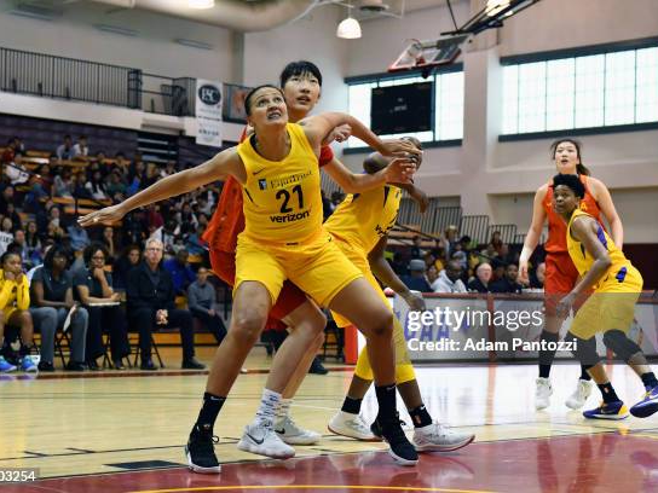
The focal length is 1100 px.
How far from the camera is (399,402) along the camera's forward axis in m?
8.68

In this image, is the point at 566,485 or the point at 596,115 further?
the point at 596,115

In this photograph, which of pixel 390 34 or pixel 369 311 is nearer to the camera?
pixel 369 311

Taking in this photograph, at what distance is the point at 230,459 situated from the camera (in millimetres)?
5351

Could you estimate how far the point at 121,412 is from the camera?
7.81m

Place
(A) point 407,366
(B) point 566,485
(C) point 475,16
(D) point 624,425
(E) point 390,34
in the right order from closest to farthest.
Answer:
(B) point 566,485
(A) point 407,366
(D) point 624,425
(C) point 475,16
(E) point 390,34

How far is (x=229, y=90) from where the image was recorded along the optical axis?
28.2 meters

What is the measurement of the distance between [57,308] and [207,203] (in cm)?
1190

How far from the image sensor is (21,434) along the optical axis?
6.29 meters

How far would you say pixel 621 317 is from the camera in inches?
303

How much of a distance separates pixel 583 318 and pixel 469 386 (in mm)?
3295

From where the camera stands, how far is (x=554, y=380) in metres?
12.0

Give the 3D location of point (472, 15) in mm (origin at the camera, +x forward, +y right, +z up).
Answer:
(27164, 3524, 5695)

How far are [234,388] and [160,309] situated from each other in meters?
3.46

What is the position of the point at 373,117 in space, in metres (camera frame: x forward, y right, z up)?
(26.94, 1.08, 3.14)

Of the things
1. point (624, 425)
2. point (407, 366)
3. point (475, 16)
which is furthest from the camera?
point (475, 16)

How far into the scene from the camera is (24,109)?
958 inches

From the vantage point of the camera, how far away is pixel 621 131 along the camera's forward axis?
25812 millimetres

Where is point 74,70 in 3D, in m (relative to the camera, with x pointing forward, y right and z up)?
(25.78, -5.95, 4.11)

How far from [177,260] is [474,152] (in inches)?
529

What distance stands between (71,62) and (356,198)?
20870 mm

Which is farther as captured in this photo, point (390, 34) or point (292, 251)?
point (390, 34)

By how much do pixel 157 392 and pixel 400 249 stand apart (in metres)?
15.5
